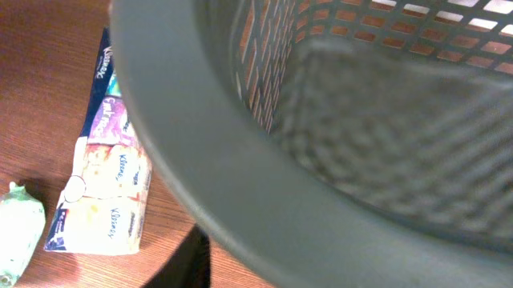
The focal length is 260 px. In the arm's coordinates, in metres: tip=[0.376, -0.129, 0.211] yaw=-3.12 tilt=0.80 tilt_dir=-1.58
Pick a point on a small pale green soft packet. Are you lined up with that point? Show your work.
Small pale green soft packet: at (22, 210)
Going straight down, the gripper lands at: (248, 236)
Offset right in the picture ≈ -0.237 m
Offset up in the picture ≈ 0.022 m
Picture right, in the arm's axes = (cos(yaw), sin(yaw)) = (cos(-3.12), sin(-3.12)) = (-1.000, -0.022)
Picture up, in the arm's axes = (-sin(yaw), cos(yaw)) = (0.022, -1.000)
Move = offset right × picture right + offset up × picture up = -0.237 × (-1.000, -0.022) + 0.022 × (0.022, -1.000) = (0.237, -0.017) m
Goal = tip + move = (0.376, -0.129) + (0.237, -0.017) = (0.613, -0.146) m
Length of the move = √(0.237² + (-0.017)²) = 0.238 m
Lined up (within 0.02 m)? 0.238 ≥ 0.02, so no
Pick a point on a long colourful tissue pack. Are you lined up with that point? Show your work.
Long colourful tissue pack: at (98, 218)
Going straight down, the gripper lands at: (248, 236)
Offset right in the picture ≈ -0.146 m
Offset up in the picture ≈ 0.014 m
Picture right, in the arm's axes = (cos(yaw), sin(yaw)) = (cos(-3.12), sin(-3.12)) = (-1.000, -0.022)
Picture up, in the arm's axes = (-sin(yaw), cos(yaw)) = (0.022, -1.000)
Move = offset right × picture right + offset up × picture up = -0.146 × (-1.000, -0.022) + 0.014 × (0.022, -1.000) = (0.146, -0.011) m
Goal = tip + move = (0.376, -0.129) + (0.146, -0.011) = (0.522, -0.140) m
Length of the move = √(0.146² + (-0.011)²) = 0.146 m
Lined up (within 0.02 m)? 0.146 ≥ 0.02, so no
